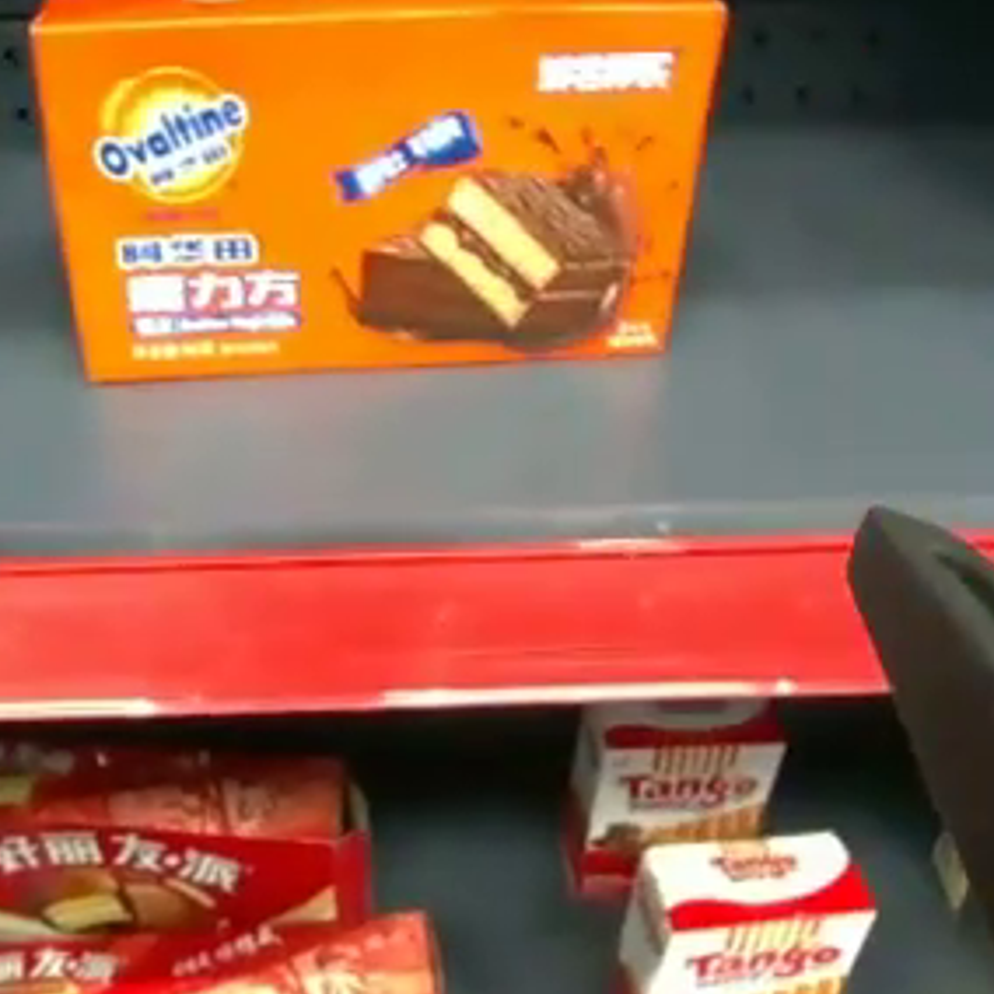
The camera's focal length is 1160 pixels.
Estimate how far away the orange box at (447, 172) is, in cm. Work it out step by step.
Real span ≈ 17.0 cm
Opposite edges: (54, 185), (697, 165)
Span in pixels = √((697 − 54)² + (185 − 165)²) = 643 px
Distance = focal length × real span / span in pixels = 1160 × 17.0 / 643 = 30.7 cm
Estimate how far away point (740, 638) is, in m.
0.290
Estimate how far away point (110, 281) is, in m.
0.319
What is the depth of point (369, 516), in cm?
28.3
